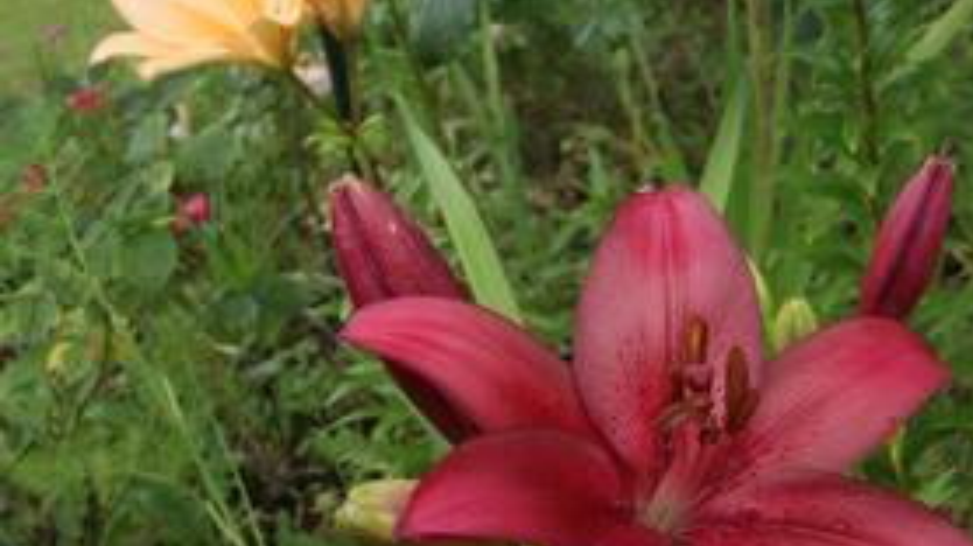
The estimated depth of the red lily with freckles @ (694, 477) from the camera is 0.591 meters.
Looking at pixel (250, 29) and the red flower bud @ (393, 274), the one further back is pixel (250, 29).
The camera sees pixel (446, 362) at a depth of 0.561 meters.
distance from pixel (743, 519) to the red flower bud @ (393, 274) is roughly 0.112 meters
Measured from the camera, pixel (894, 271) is 0.615 meters away.
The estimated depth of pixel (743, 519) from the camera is 0.576 meters.
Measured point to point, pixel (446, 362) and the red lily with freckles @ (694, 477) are 0.077 meters apart.
